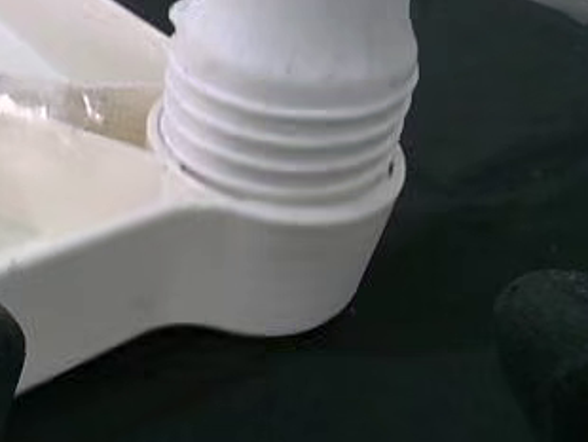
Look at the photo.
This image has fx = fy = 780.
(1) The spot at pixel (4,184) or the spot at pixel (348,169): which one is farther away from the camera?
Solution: The spot at pixel (4,184), it's more distant.
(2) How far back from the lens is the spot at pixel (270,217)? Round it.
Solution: I'd estimate 0.18 metres.
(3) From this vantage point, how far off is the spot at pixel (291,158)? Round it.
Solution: It's roughly 0.18 metres from the lens.
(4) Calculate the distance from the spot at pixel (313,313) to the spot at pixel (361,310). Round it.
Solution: Best guess: 0.02 metres.
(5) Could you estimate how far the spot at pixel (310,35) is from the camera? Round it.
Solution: It's roughly 0.17 metres from the lens.
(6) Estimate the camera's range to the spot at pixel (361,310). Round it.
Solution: Depth: 0.23 metres.
